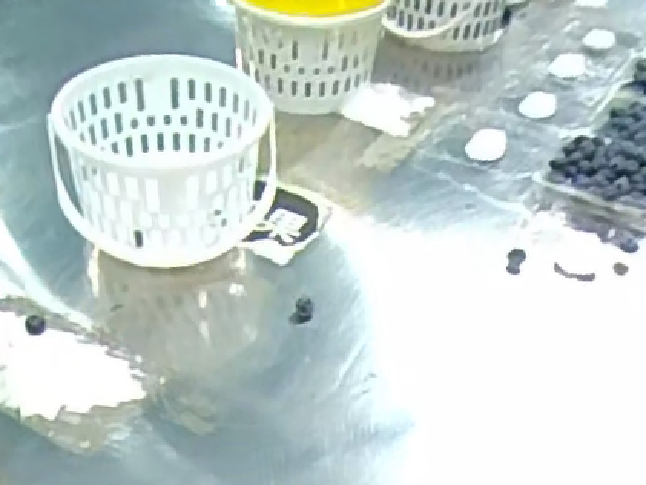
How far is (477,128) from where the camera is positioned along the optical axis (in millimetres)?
1023

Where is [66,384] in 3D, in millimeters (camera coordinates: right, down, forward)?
(-197, 109, 708)

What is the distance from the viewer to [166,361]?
0.922 m

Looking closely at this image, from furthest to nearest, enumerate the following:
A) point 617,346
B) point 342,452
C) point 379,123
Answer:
1. point 379,123
2. point 617,346
3. point 342,452

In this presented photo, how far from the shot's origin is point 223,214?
839 mm

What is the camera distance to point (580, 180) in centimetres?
91.7

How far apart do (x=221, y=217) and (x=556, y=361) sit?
35.7 centimetres

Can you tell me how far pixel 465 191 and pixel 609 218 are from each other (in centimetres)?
14.3

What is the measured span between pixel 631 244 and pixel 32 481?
0.571 m

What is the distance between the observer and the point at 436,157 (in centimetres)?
97.5

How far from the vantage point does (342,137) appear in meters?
0.980

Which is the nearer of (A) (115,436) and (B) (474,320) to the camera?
(A) (115,436)

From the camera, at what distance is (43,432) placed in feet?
2.191

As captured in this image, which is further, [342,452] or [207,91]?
[207,91]

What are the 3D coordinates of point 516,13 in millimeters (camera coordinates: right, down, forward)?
(274, -325, 1299)

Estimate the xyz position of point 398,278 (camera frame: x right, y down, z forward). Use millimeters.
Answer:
(73, 35, 896)

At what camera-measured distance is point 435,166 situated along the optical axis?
96.0 cm

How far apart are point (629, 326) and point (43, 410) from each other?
1.781ft

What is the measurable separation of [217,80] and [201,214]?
155 mm

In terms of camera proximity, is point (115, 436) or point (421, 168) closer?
point (115, 436)

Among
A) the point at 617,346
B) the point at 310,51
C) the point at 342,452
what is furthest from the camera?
the point at 310,51

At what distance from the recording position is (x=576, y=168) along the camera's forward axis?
934 mm

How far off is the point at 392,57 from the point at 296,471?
699 mm
